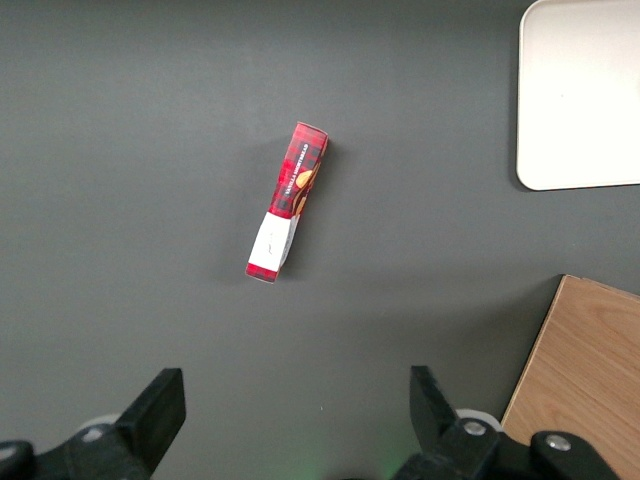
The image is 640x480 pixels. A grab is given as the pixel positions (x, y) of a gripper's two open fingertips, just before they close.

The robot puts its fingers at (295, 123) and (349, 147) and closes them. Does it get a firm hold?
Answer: No

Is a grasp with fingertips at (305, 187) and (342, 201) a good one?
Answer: No

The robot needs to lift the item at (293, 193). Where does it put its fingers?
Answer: [[266, 198], [305, 213]]

